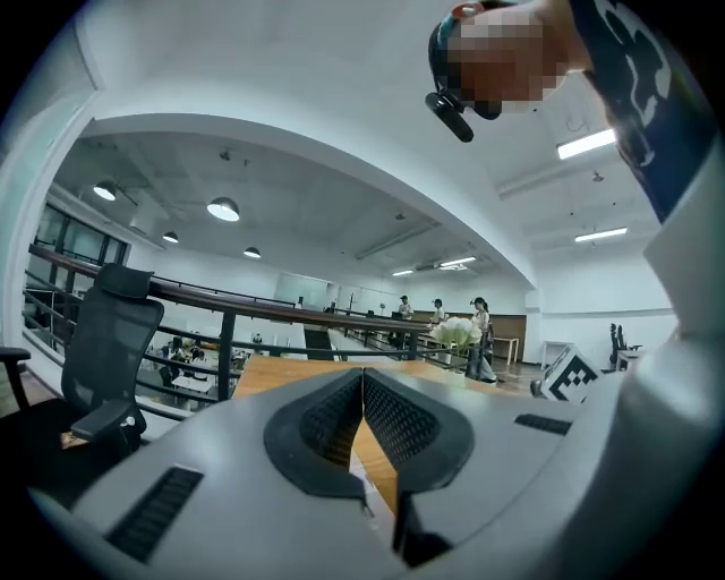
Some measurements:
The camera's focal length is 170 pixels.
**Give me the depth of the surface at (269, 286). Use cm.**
614.1 centimetres

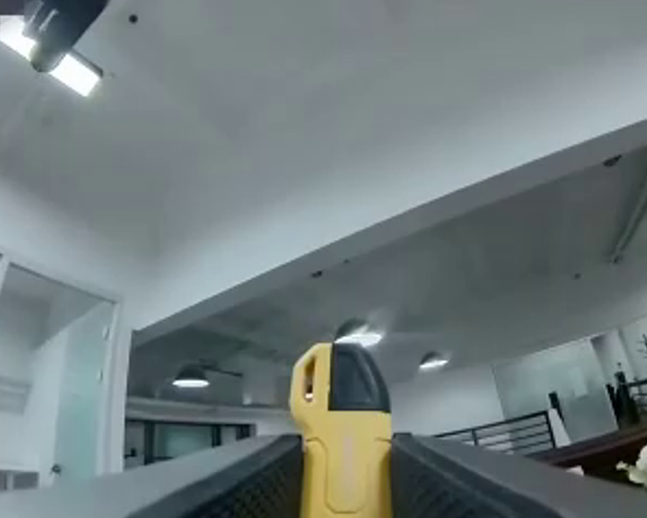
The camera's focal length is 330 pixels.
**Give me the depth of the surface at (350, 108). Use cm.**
215.9 centimetres

